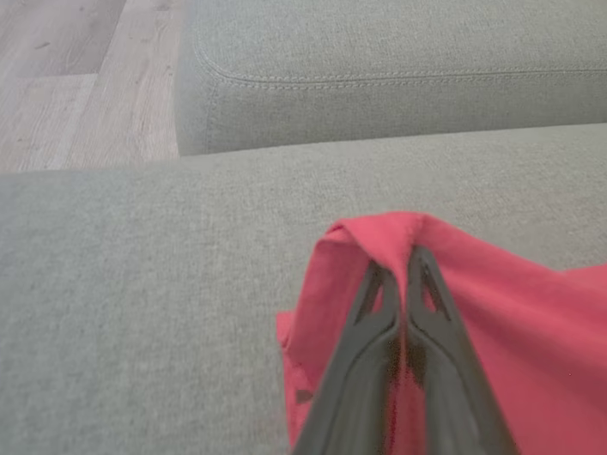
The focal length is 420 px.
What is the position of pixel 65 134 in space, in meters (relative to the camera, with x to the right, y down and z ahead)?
(-0.433, -0.174, 0.882)

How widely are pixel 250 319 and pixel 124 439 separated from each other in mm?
54

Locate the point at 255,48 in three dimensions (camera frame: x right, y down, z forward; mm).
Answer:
(-40, -157, 382)

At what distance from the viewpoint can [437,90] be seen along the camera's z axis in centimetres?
37.1

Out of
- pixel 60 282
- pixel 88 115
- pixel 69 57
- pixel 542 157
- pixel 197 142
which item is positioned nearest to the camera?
pixel 60 282

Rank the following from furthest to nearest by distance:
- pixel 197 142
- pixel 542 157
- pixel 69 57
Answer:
pixel 69 57
pixel 197 142
pixel 542 157

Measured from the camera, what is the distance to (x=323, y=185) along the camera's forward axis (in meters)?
0.227

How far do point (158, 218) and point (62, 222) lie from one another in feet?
0.144

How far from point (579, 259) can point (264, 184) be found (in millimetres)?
161

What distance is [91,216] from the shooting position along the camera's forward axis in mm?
225

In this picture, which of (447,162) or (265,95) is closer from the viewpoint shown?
(447,162)

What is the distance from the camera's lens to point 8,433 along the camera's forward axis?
154 mm

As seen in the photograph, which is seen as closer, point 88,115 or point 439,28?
point 439,28

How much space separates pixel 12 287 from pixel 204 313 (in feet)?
0.274

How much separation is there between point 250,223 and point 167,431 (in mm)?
95

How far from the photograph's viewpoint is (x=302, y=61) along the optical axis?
37.0cm

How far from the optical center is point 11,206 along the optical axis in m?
0.238

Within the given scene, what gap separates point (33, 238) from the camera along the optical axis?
8.59 inches

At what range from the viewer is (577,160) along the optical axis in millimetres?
222

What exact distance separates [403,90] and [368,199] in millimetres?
198

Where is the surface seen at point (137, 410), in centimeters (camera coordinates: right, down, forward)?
(-5.3, 6.1, 15.3)

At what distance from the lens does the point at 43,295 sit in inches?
7.59

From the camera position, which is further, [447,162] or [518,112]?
[518,112]
